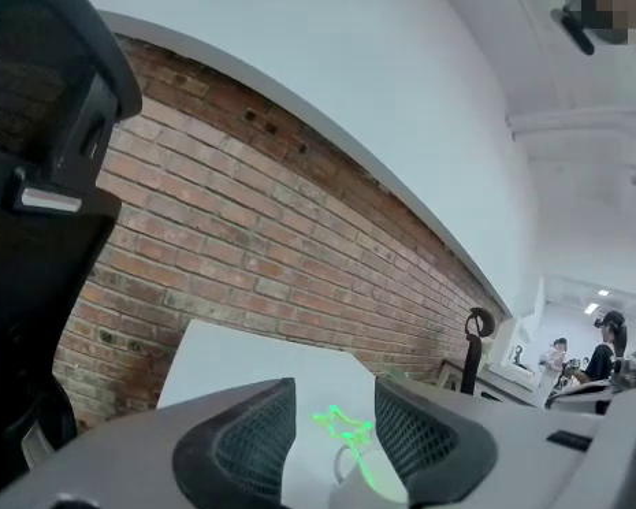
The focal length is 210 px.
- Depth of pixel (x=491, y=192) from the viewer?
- Roughly 1.124 m from the viewpoint.
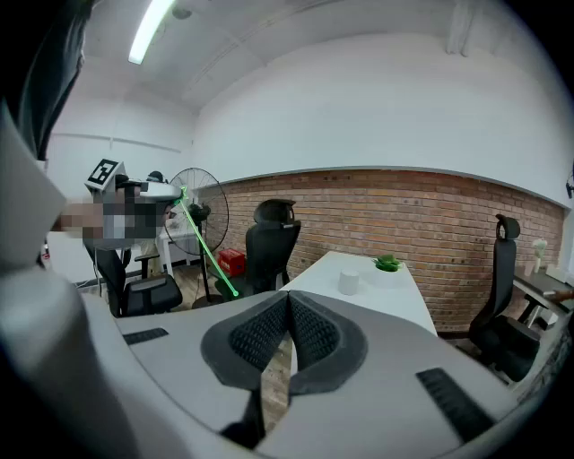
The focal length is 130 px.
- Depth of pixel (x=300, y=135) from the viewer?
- Roughly 1.082 m from the viewpoint.
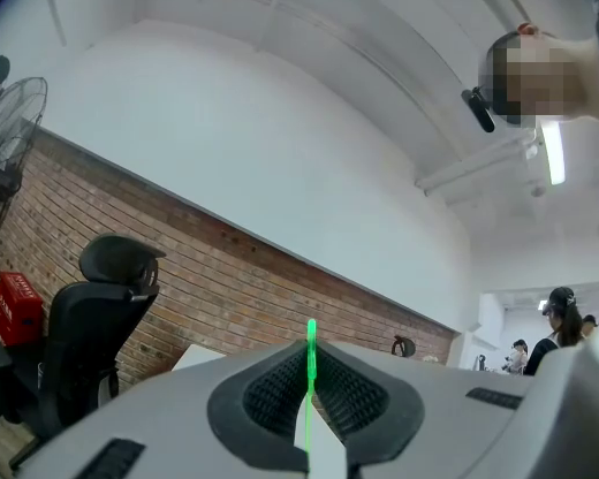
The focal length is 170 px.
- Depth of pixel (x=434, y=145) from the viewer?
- Roughly 1.598 m from the viewpoint.
